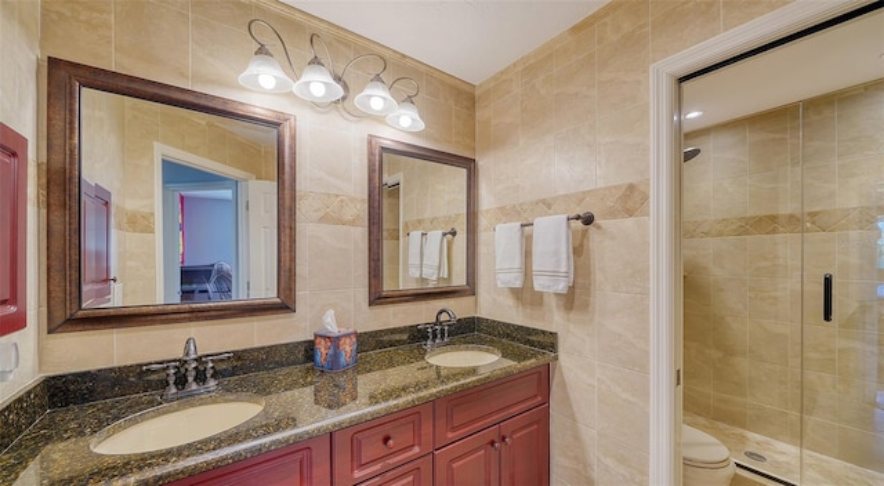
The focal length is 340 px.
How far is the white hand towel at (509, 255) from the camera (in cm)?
176.5
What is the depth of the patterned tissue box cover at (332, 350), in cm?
140.8
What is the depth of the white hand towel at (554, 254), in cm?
155.3
